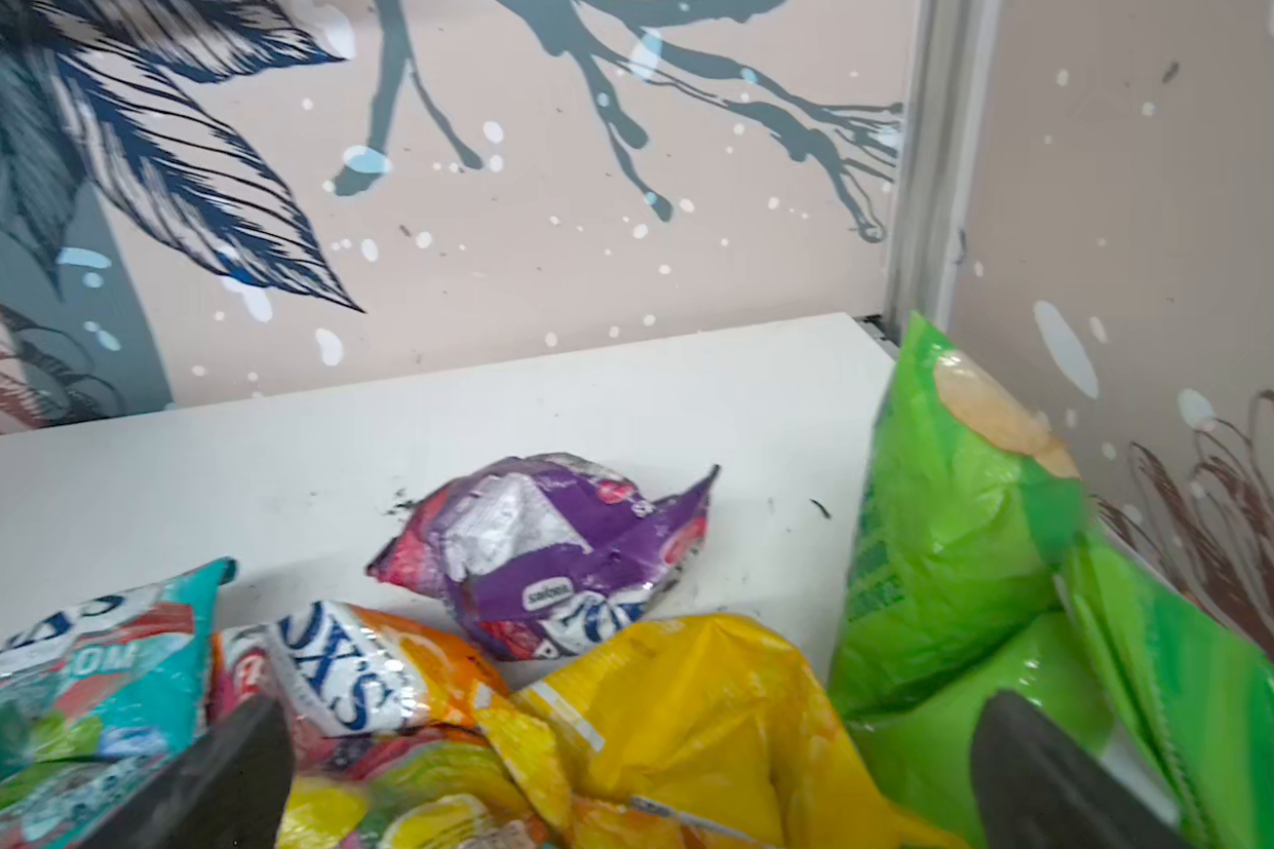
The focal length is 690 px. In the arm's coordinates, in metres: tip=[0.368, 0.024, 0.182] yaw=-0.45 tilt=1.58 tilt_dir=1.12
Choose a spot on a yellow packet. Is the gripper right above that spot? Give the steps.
Yellow packet: pixel (700, 718)
Where the gripper would land: below the picture
Error right in the picture ≈ 0.017 m
Error up in the picture ≈ 0.078 m
Picture right, in the arm's axes = (cos(yaw), sin(yaw)) = (cos(-0.45), sin(-0.45)) = (0.900, -0.435)
Picture up, in the arm's axes = (-sin(yaw), cos(yaw)) = (0.435, 0.900)
Move = error right × picture right + error up × picture up = 0.017 × (0.900, -0.435) + 0.078 × (0.435, 0.900) = (0.049, 0.063) m
Goal = tip + move = (0.368, 0.024) + (0.049, 0.063) = (0.417, 0.087) m
Length of the move = √(0.049² + 0.063²) = 0.080 m
Lined up (within 0.02 m)? 0.080 ≥ 0.02, so no
